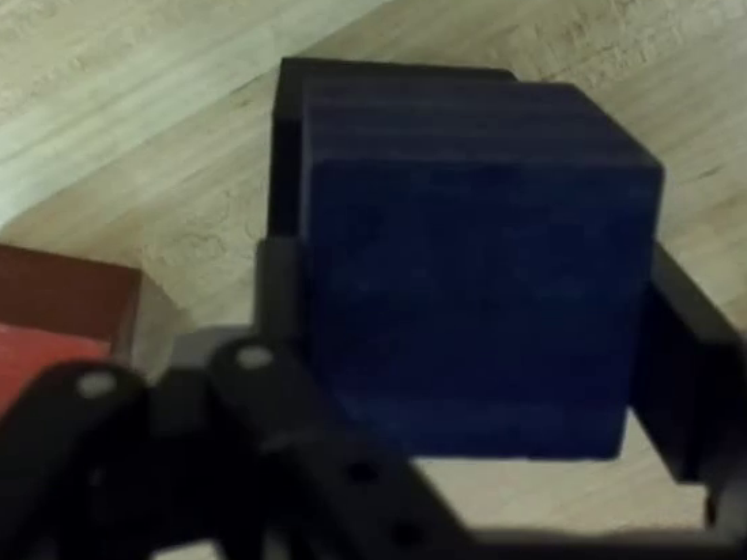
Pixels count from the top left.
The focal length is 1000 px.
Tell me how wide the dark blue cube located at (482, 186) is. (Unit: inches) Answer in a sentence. In reality, the dark blue cube located at (482, 186) is 2.0 in wide.
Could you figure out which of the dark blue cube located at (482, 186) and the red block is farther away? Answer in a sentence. Between the dark blue cube located at (482, 186) and the red block, the object deeper in the scene is the red block.
